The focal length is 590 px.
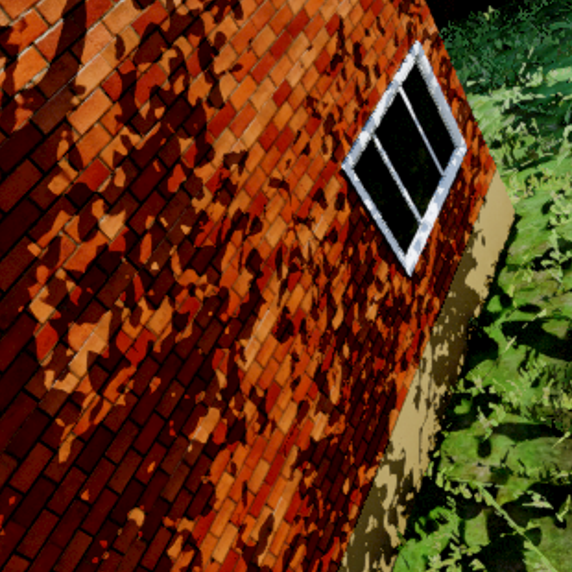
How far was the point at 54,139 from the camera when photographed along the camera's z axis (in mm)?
3228

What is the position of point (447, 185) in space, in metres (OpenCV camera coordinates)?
(1.77, -1.09, 6.44)

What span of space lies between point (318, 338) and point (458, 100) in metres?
3.64

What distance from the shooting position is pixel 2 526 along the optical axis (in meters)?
2.95

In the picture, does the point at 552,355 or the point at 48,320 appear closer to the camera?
the point at 48,320

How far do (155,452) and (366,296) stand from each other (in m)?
2.45

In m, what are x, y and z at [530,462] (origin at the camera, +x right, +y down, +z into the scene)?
(2.28, 1.64, 5.43)

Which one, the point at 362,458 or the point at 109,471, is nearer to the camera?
the point at 109,471

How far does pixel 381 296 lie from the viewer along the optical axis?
547 centimetres

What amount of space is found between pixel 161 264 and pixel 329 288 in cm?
167

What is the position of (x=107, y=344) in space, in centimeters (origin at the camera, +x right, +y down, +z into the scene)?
(-102, 34, 342)

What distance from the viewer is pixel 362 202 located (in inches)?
208

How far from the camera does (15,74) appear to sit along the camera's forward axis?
3.09 m

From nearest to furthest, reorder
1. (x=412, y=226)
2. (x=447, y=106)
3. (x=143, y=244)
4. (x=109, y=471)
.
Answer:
(x=109, y=471) → (x=143, y=244) → (x=412, y=226) → (x=447, y=106)

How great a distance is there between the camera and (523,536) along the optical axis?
501cm

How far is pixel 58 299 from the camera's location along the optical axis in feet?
10.5

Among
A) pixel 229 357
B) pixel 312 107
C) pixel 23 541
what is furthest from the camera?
pixel 312 107

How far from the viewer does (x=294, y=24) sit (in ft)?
15.4

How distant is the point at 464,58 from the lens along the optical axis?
1140 centimetres

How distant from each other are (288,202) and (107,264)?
165cm

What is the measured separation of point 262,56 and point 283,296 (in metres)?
1.79

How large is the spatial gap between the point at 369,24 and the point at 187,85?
2.39 m

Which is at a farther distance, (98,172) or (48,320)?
(98,172)
